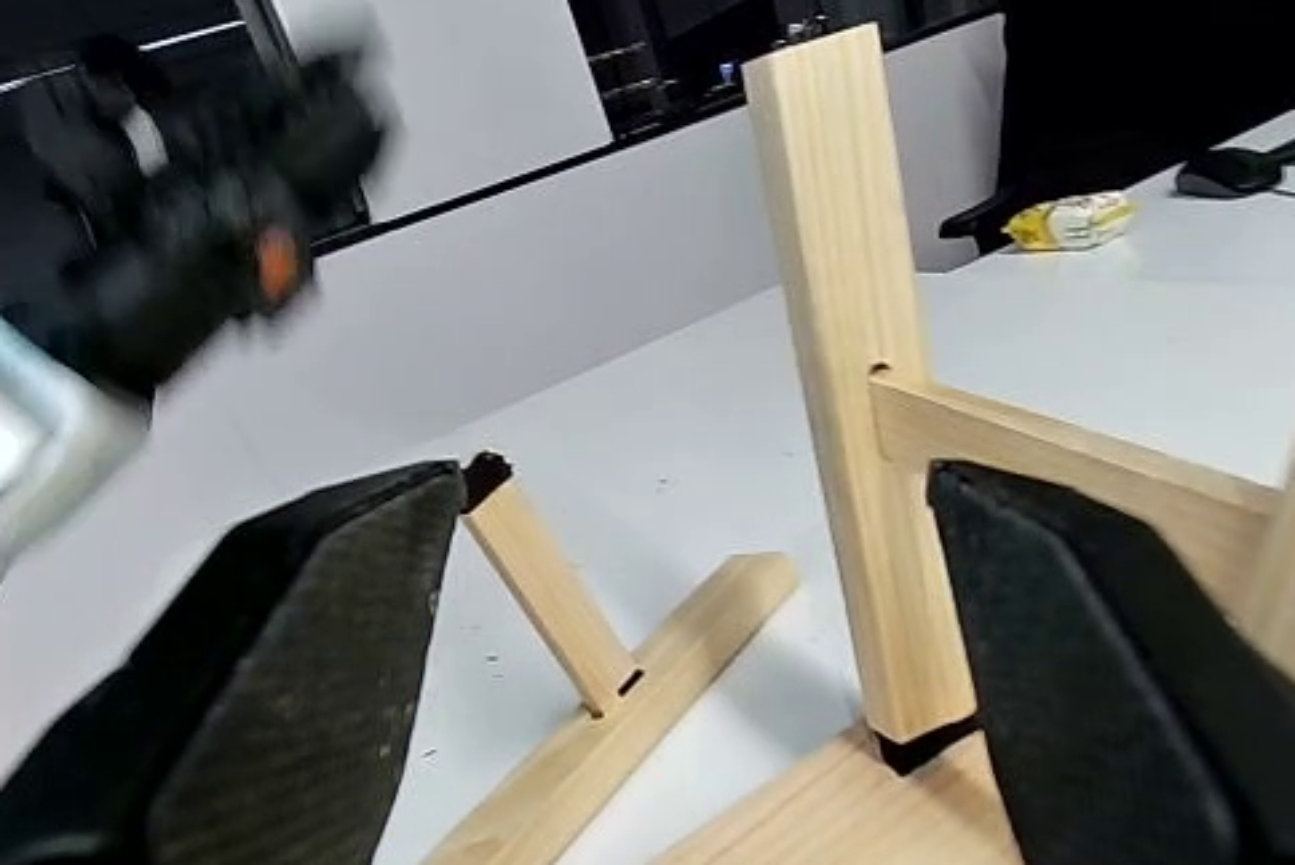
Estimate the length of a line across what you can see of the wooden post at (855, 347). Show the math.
True size ≈ 20.8 cm
Edges: (809, 44), (915, 740)
Size in pixels = √((915 - 809)² + (740 - 44)²) = 704 px
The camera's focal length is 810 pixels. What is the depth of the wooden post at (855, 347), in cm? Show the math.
Distance = focal length × true size / size in pixels = 810 × 20.8 / 704 = 23.9 cm
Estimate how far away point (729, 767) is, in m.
0.309
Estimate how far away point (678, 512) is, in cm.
52.2
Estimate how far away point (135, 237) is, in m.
0.245
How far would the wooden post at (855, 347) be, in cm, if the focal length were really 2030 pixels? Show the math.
Distance = focal length × true size / size in pixels = 2030 × 20.8 / 704 = 60.0 cm
